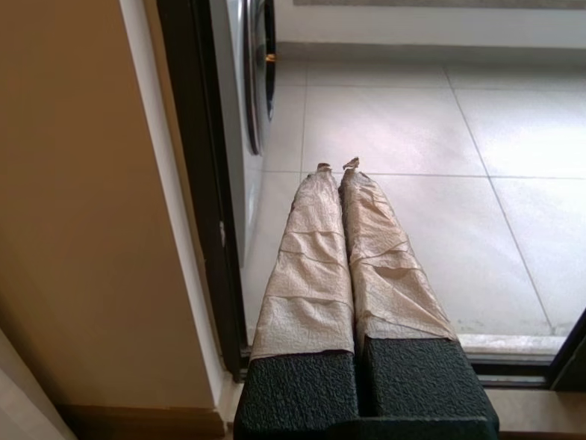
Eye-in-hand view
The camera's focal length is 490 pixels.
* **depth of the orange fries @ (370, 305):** orange fries not found
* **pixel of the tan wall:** (3, 160)
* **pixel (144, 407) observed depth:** 87 cm
